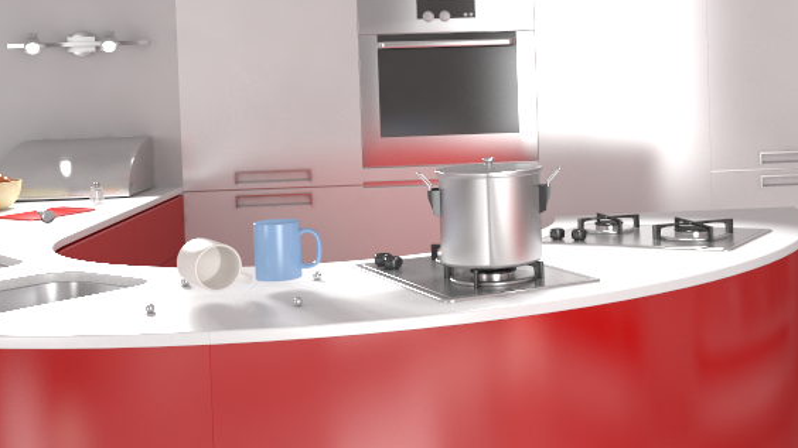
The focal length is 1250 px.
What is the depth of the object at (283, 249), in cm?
222.9
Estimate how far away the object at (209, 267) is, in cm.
214.2
